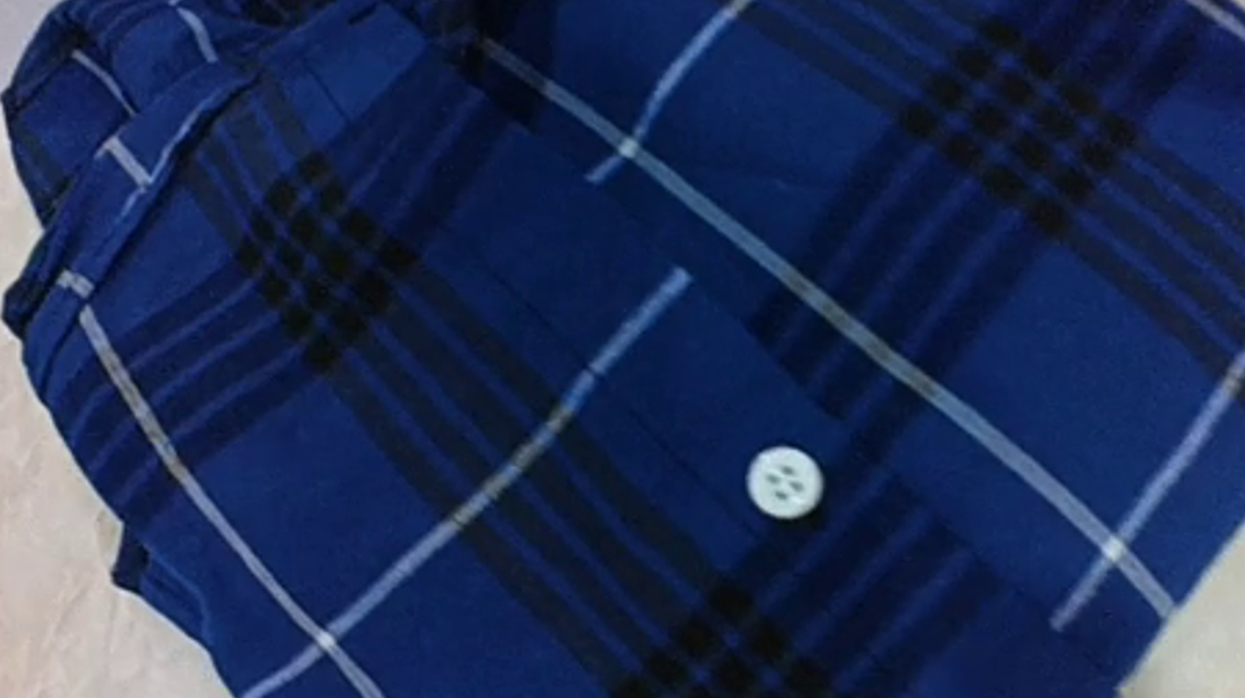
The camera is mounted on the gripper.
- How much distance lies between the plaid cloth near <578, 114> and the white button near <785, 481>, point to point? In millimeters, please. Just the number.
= 92
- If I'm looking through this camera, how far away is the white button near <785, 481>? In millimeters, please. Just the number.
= 165
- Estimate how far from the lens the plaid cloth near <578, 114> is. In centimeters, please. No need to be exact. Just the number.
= 20
